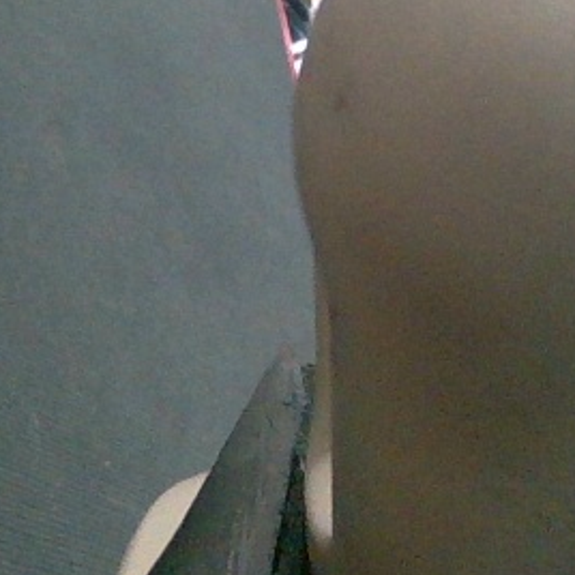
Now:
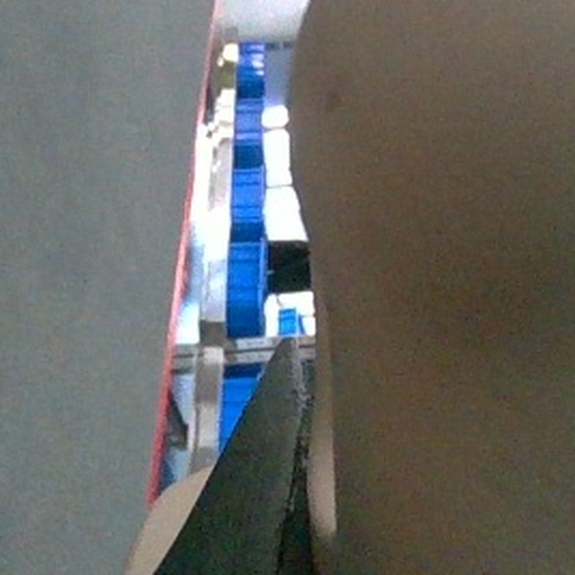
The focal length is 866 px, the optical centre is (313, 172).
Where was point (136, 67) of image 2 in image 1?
[207, 41]
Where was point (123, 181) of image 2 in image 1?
[236, 156]
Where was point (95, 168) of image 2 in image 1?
[203, 158]
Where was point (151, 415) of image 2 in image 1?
hidden
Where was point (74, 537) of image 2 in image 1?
hidden
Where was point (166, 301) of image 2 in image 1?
hidden
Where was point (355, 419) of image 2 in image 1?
on the gripper
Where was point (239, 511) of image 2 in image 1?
on the gripper
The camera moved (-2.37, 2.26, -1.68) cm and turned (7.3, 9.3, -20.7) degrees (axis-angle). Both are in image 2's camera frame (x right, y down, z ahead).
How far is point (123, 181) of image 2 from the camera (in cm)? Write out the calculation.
Same point in image 1: (236, 156)
Lens distortion: small
Corrected for the turn = (236, 156) rotated by (-7.3, -9.3, 20.7) degrees = (84, 213)
Disparity in x = 84 - 123 = -39 px
Pixels from centre = 84 - 313 = -229 px
Depth = (focal length * move right - pixels from centre * move ahead) / disparity = (866 * (-2.37) - (-229) * (-1.68)) / (-39) = (-2052.42 - 384.72) / (-39) = -2437.14 / (-39) = 62.5 cm
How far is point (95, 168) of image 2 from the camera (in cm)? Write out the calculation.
Same point in image 1: (203, 158)
Lens distortion: small
Corrected for the turn = (203, 158) rotated by (-7.3, -9.3, 20.7) degrees = (51, 203)
Disparity in x = 51 - 95 = -44 px
Pixels from centre = 51 - 313 = -262 px
Depth = (focal length * move right - pixels from centre * move ahead) / disparity = (866 * (-2.37) - (-262) * (-1.68)) / (-44) = (-2052.42 - 440.16) / (-44) = -2492.58 / (-44) = 56.6 cm
